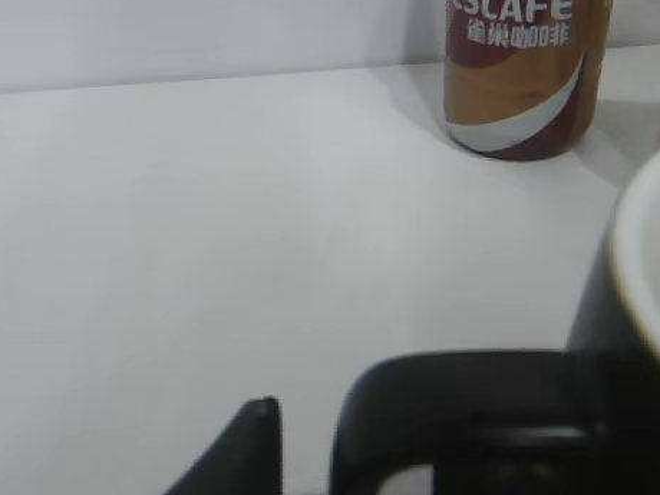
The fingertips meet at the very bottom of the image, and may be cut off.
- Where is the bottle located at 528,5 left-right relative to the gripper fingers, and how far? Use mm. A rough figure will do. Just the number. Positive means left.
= -56
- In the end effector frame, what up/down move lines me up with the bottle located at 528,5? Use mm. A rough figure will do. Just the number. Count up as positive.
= +72
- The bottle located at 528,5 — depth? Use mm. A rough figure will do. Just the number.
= 227
